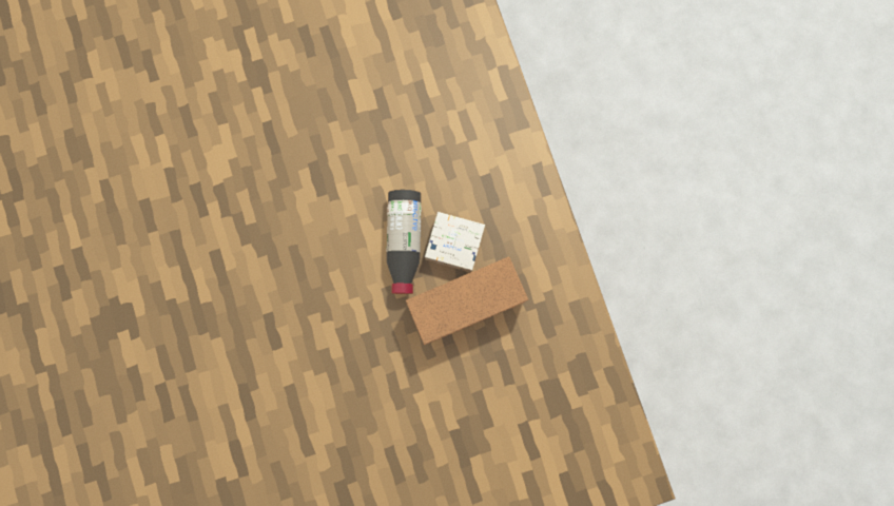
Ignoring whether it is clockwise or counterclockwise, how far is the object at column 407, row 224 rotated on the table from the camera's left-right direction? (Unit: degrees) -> 89
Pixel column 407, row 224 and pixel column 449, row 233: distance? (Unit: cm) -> 6
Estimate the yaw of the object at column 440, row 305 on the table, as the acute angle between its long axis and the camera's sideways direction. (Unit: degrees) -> 23
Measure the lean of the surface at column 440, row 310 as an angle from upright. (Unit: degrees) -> 90
